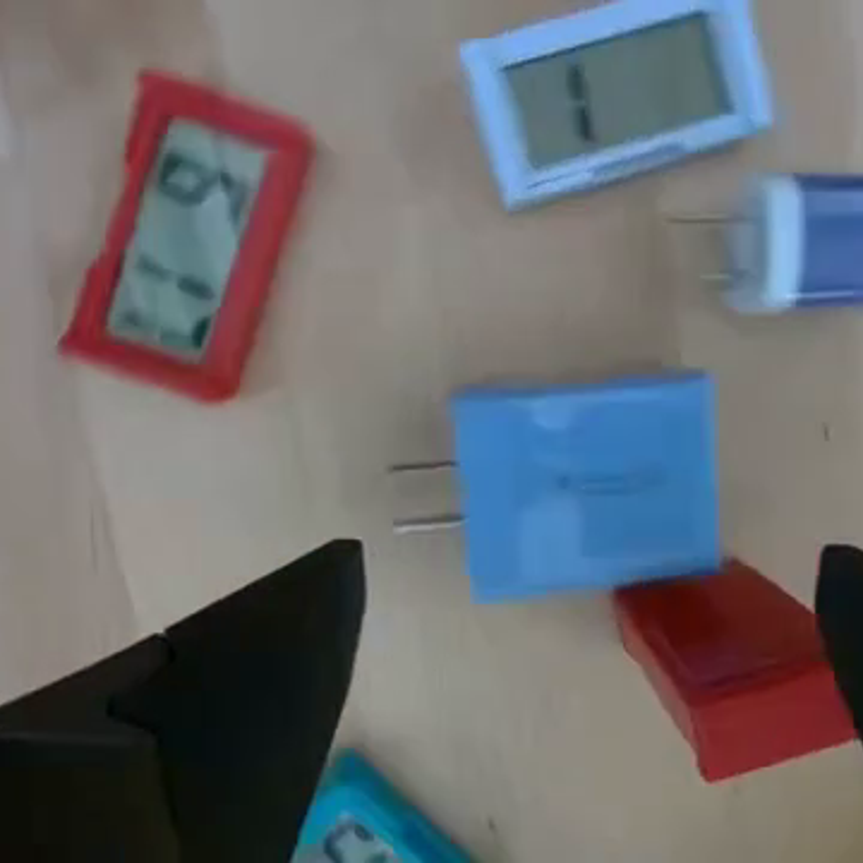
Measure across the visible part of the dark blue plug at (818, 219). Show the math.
Actual span ≈ 2.7 cm
Edge pixels: (816, 172), (824, 306)
Apparent span = √((824 − 816)² + (306 − 172)²) = 134 px
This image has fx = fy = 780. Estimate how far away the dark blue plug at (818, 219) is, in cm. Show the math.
Depth = focal length × actual span / apparent span = 780 × 2.7 / 134 = 15.7 cm
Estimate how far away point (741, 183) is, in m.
0.187
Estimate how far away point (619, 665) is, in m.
0.198
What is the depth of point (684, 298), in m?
0.189
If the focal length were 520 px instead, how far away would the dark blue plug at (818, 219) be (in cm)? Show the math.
Depth = focal length × actual span / apparent span = 520 × 2.7 / 134 = 10.5 cm
